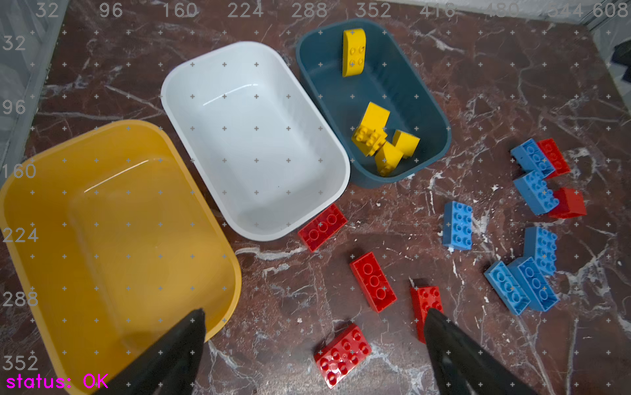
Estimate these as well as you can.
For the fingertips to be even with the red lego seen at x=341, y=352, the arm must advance 96mm.
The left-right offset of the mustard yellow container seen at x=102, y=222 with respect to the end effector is 262mm left.
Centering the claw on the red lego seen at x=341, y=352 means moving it 34mm right and 186mm down.
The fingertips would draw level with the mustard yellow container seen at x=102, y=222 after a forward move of 175mm.
